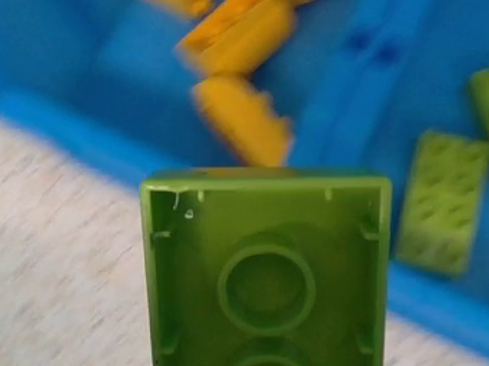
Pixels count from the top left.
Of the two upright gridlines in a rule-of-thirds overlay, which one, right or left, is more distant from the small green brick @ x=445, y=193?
left
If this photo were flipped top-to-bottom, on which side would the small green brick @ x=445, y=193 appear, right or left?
right
